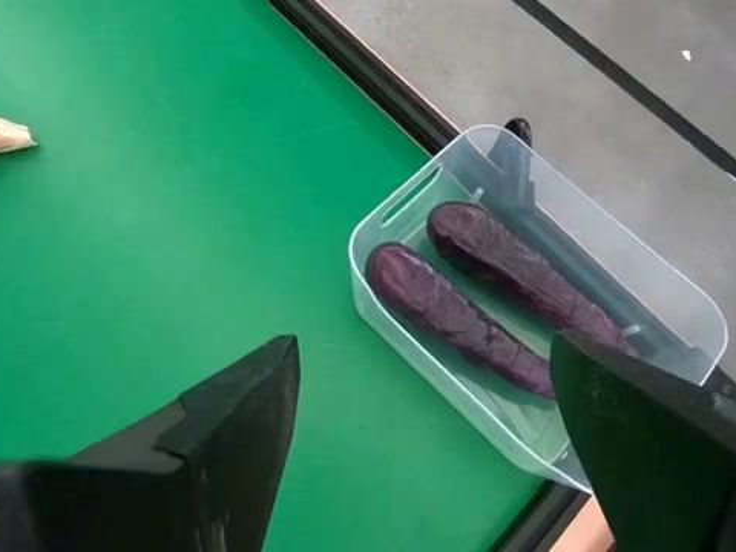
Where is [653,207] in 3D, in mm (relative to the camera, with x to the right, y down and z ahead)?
(809, -193, 1389)

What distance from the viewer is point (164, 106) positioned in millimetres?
384

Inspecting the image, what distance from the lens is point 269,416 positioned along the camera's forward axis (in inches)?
3.34

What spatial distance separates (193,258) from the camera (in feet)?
1.131

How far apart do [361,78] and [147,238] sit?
0.211 meters

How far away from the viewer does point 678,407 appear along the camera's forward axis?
0.069m

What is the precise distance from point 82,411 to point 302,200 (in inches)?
7.90

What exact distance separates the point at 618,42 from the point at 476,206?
163.1 cm

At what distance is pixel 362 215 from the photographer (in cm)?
37.2

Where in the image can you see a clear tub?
[678, 299]

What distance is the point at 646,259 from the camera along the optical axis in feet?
0.983

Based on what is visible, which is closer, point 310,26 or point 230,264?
point 230,264

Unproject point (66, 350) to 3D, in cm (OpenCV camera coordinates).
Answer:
(-19.2, 4.7, 31.5)

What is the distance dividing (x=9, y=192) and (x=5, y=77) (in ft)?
0.337

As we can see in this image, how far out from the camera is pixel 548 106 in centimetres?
147.6

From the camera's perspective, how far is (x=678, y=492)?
0.067m

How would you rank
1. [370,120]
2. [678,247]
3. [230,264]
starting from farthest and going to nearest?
1. [678,247]
2. [370,120]
3. [230,264]

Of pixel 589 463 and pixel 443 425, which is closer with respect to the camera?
pixel 589 463
